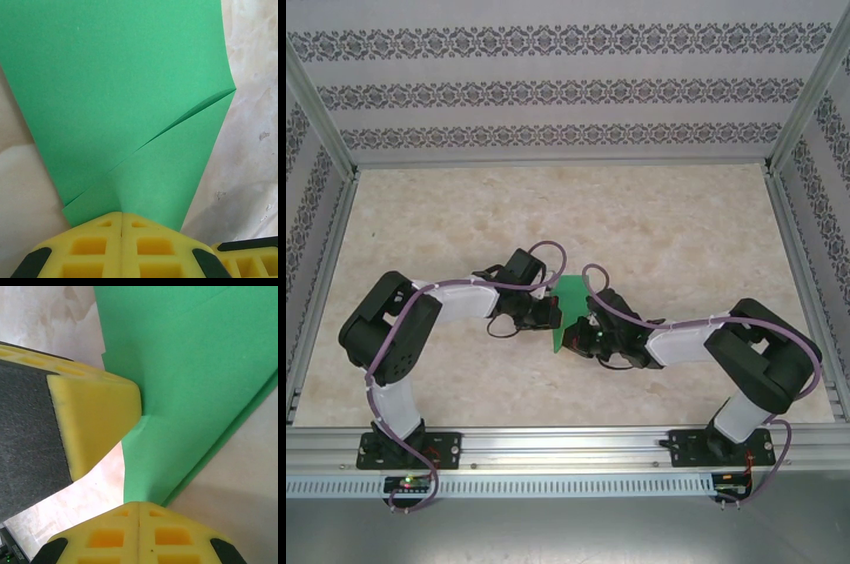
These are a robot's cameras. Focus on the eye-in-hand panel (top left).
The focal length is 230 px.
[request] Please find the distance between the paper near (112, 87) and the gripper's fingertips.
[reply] 2.2in
